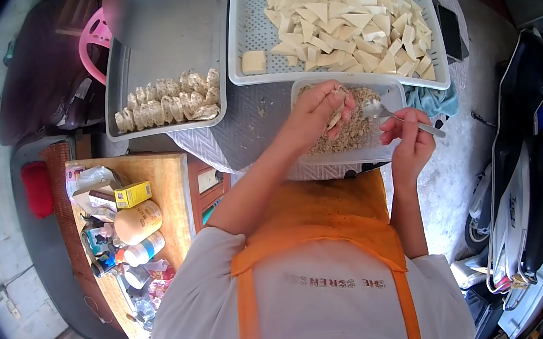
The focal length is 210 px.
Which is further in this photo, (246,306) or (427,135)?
(427,135)

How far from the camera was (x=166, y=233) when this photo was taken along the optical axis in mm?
645

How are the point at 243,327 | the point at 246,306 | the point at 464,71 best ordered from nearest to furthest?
the point at 243,327 → the point at 246,306 → the point at 464,71

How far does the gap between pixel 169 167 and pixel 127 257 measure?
0.316 meters

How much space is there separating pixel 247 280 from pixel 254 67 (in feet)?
1.178

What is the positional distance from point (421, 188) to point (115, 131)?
1430 mm

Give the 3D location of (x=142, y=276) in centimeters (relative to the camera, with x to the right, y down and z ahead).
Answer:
(-49.6, 40.0, 62.4)

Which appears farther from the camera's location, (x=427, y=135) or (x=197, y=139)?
(x=197, y=139)

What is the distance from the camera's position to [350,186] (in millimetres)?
454

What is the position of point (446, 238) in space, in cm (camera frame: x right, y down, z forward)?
(120.0, 47.9, 104.7)

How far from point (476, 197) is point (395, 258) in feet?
4.059

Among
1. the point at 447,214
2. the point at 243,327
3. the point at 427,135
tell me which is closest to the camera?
the point at 243,327

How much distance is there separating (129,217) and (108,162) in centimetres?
29.3

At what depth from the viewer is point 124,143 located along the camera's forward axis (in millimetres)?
1238

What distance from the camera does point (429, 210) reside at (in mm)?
1038

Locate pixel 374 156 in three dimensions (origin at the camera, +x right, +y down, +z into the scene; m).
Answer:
(0.211, -0.027, 0.405)

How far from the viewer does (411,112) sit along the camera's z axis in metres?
0.239

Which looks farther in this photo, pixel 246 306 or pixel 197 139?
pixel 197 139

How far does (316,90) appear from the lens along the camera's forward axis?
0.268 metres

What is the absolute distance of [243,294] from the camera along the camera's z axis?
18.7 centimetres

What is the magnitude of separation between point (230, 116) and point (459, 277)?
1647mm

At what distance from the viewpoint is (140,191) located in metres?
0.557

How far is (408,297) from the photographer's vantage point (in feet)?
0.540
